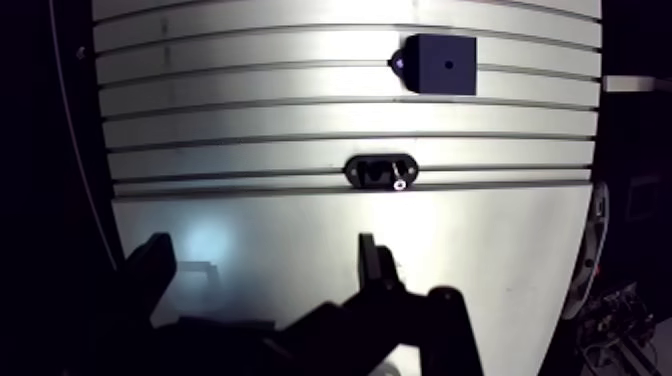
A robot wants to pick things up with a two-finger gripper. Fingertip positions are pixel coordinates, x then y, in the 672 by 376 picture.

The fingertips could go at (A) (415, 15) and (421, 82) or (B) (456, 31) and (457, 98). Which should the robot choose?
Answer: B

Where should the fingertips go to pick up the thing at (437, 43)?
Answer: [[432, 29], [433, 98]]

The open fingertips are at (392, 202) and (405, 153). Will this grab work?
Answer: Yes

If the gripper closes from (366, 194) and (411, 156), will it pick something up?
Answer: No

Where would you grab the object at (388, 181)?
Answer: [[362, 165], [414, 185]]

